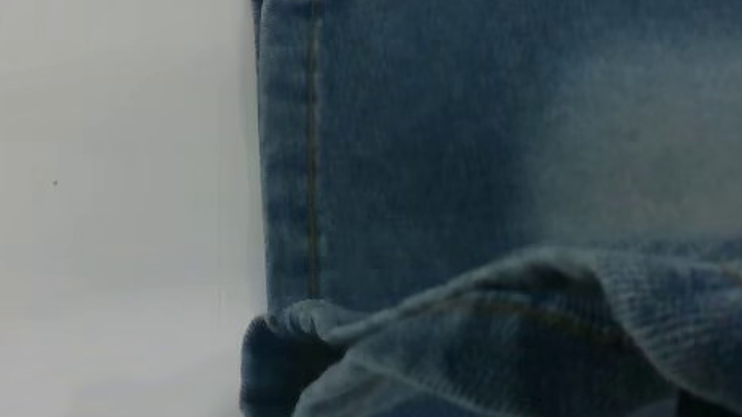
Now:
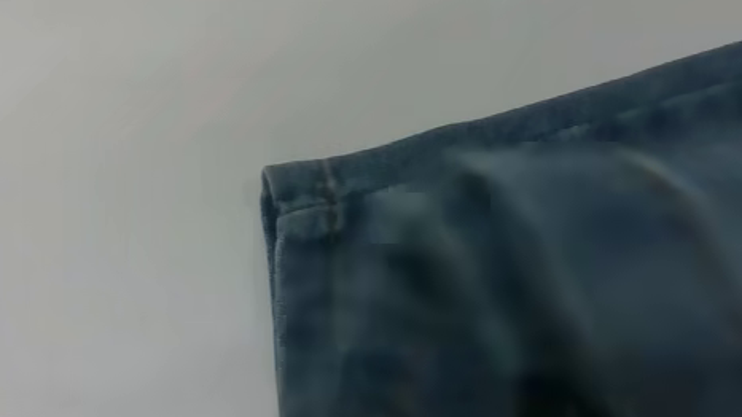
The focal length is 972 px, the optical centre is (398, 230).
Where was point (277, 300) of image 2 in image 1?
[263, 56]
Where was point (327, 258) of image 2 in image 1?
[308, 22]
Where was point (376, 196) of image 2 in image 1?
out of view
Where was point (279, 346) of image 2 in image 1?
[264, 96]
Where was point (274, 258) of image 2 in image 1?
[260, 19]
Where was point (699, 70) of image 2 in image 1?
out of view
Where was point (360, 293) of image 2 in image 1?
[338, 54]
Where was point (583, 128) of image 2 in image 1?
out of view
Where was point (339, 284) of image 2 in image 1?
[319, 45]
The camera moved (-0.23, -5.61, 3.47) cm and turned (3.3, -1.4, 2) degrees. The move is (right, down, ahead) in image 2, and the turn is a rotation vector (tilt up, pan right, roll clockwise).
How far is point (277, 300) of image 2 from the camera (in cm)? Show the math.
Match in image 1: (263, 56)
Lens distortion: small
Without the rotation = (263, 56) rotated by (-3.3, 1.4, -2) degrees = (283, 118)
Disparity in y = 118 - 300 = -182 px
Pixels from centre = 118 - 230 = -112 px
Depth = (focal length * move down - pixels from centre * move ahead) / disparity = (972 * (-5.61) - (-112) * 3.47) / (-182) = (-5452.92 - (-388.64)) / (-182) = -5064.28 / (-182) = 27.8 cm
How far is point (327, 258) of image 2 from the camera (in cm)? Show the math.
Match in image 1: (308, 22)
Lens distortion: small
Without the rotation = (308, 22) rotated by (-3.3, 1.4, -2) degrees = (327, 83)
Disparity in y = 83 - 258 = -175 px
Pixels from centre = 83 - 230 = -147 px
Depth = (focal length * move down - pixels from centre * move ahead) / disparity = (972 * (-5.61) - (-147) * 3.47) / (-175) = (-5452.92 - (-510.09)) / (-175) = -4942.83 / (-175) = 28.2 cm
